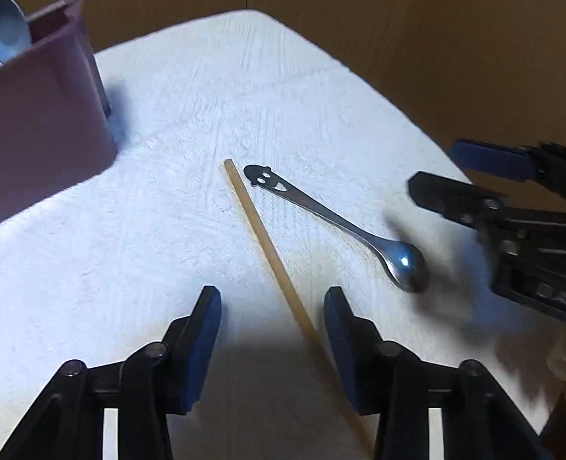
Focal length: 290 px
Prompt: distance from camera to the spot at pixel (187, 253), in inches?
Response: 6.2 in

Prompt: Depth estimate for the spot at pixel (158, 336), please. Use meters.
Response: 0.134 m

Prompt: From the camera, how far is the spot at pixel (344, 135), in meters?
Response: 0.212 m

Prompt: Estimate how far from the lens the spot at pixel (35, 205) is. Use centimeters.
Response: 15.3 cm

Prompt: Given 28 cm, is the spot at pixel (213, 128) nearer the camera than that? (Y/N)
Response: Y

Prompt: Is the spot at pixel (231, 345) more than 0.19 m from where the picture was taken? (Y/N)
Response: N

